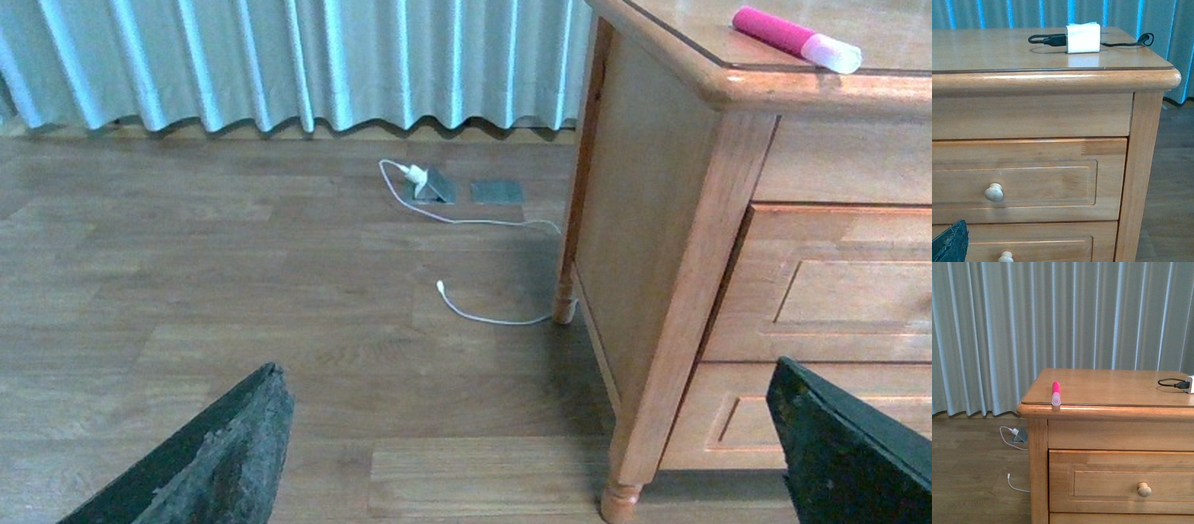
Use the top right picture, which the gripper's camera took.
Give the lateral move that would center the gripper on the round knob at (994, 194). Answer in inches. Laterally, the round knob at (994, 194) lies away from the gripper tips by 4in to the left.
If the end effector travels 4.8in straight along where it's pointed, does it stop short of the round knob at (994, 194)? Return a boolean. True
